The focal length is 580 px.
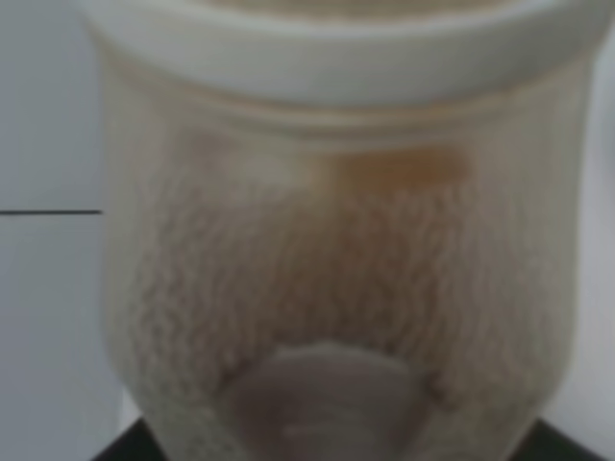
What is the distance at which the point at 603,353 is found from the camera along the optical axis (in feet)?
0.533

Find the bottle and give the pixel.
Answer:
[336, 240]

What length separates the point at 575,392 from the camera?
0.170 m

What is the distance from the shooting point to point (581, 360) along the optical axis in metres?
0.168

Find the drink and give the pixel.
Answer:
(394,168)
